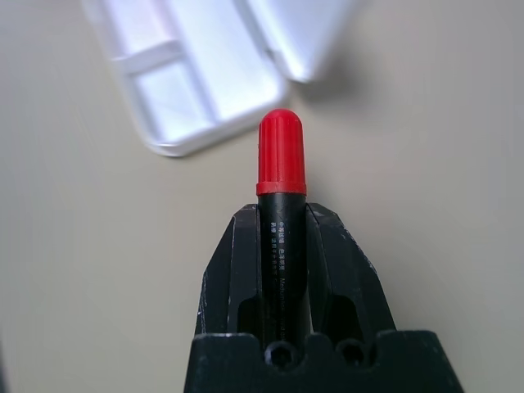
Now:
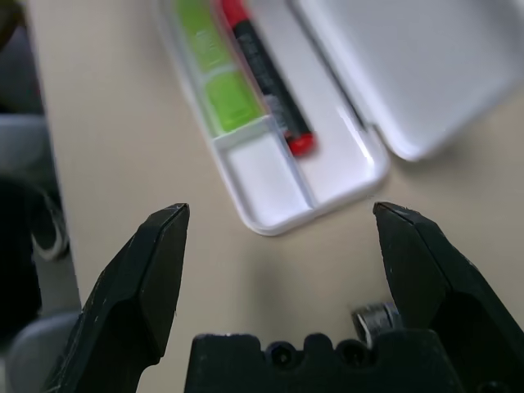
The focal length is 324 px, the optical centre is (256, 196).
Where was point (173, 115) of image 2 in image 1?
[80, 38]
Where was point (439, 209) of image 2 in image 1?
[333, 130]
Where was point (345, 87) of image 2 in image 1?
[251, 13]
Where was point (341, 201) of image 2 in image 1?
[243, 121]
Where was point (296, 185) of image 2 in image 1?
[201, 106]
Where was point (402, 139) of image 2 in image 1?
[296, 58]
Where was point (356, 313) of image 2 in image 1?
hidden
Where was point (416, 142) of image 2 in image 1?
[305, 58]
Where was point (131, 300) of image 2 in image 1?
on the gripper
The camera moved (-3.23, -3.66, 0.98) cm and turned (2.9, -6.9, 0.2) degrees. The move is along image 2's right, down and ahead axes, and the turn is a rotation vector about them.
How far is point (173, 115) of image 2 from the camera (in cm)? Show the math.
Match in image 1: (80, 38)
Lens distortion: small
Corrected for the turn = (80, 38) rotated by (-2.9, 6.9, -0.2) degrees = (130, 66)
Shift in y = 66 − 115 = -49 px
Pixels from centre = 66 − 196 = -130 px
Depth = (focal length × move down − pixels from centre × move ahead) ÷ shift = (324 × (-3.66) − (-130) × 0.98) ÷ (-49) = (-1185.84 − (-127.4)) ÷ (-49) = -1058.44 ÷ (-49) = 21.6 cm
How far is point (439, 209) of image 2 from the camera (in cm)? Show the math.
Match in image 1: (333, 130)
Lens distortion: small
Corrected for the turn = (333, 130) rotated by (-2.9, 6.9, -0.2) degrees = (375, 144)
Shift in y = 144 − 209 = -65 px
Pixels from centre = 144 − 196 = -52 px
Depth = (focal length × move down − pixels from centre × move ahead) ÷ shift = (324 × (-3.66) − (-52) × 0.98) ÷ (-65) = (-1185.84 − (-50.96)) ÷ (-65) = -1134.88 ÷ (-65) = 17.5 cm
